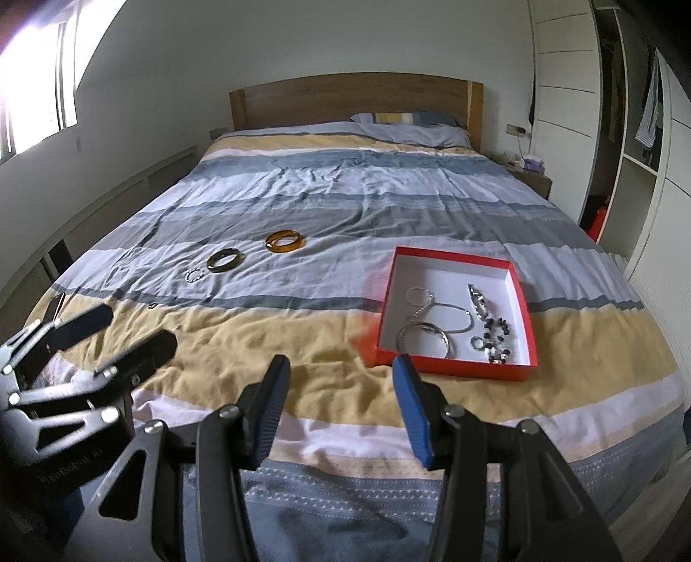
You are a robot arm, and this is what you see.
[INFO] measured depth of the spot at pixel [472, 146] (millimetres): 1541
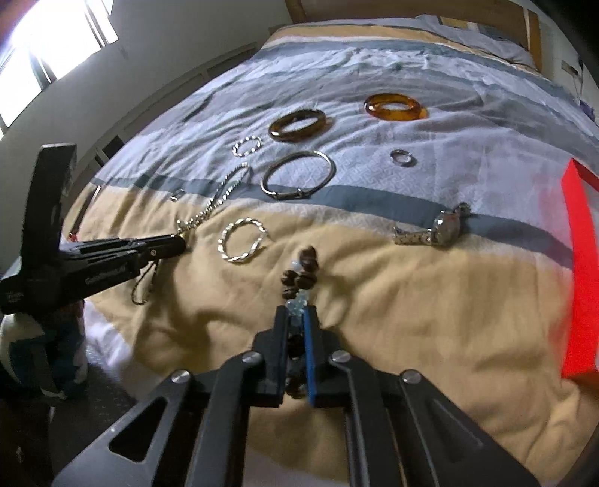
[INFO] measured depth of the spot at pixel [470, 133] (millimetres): 180
